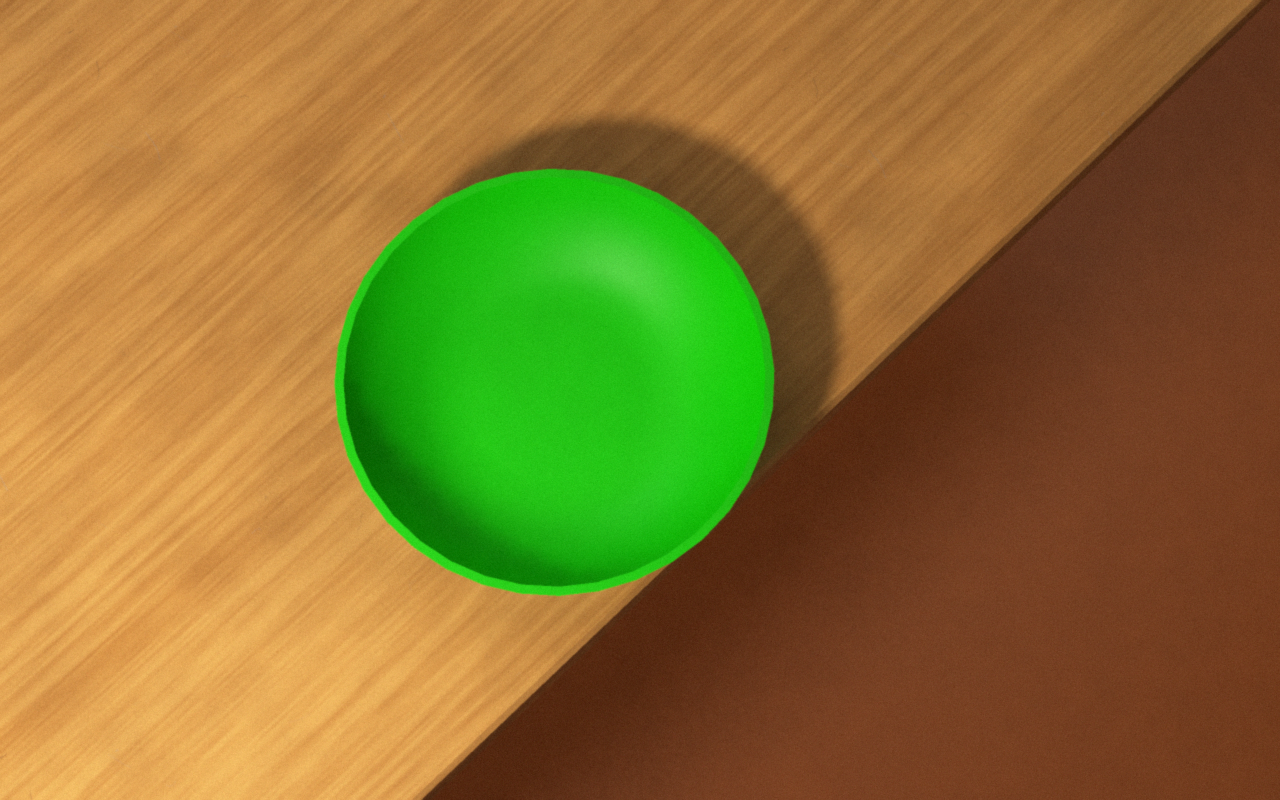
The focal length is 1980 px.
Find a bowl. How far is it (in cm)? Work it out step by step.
Location: (554, 382)
Endpoints: (401, 535), (707, 229)
Span in the image = sqrt((707 - 401)**2 + (535 - 229)**2) = 433 px
True span ~ 14.5 cm
Depth = focal length * true span / span in the image = 1980 * 14.5 / 433 = 66.3 cm
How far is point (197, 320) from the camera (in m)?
0.695
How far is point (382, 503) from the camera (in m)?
0.649
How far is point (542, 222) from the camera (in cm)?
68.7
